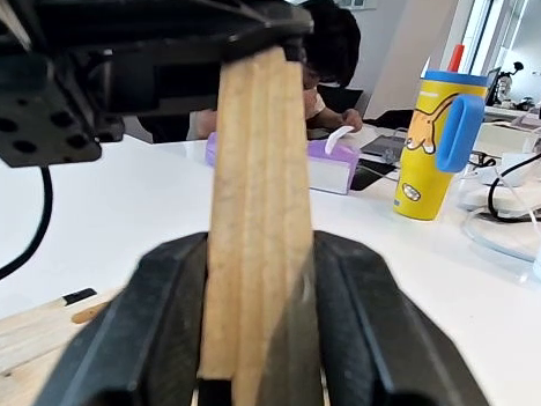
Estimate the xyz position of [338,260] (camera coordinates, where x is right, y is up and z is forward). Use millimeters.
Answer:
(14, -12, 73)

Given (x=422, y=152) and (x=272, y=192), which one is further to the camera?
(x=422, y=152)

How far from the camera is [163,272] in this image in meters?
0.068

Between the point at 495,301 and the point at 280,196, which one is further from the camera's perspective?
the point at 495,301

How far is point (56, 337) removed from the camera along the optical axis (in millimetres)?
230

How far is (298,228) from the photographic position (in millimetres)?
94

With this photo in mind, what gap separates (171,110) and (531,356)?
1.074 feet

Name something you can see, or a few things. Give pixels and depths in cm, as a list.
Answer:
- leg [261,192]: 10.1 cm

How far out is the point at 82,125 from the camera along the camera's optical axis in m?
0.121

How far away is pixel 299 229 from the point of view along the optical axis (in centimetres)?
9.4

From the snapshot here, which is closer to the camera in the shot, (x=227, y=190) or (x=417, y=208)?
(x=227, y=190)

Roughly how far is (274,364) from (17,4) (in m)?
0.121

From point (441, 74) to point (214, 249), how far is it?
509mm

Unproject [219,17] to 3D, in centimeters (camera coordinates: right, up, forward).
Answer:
(-1.7, 5.8, 11.6)

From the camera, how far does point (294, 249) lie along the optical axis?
0.090 m

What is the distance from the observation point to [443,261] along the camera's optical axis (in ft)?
1.407

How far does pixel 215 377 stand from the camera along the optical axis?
7.4 cm
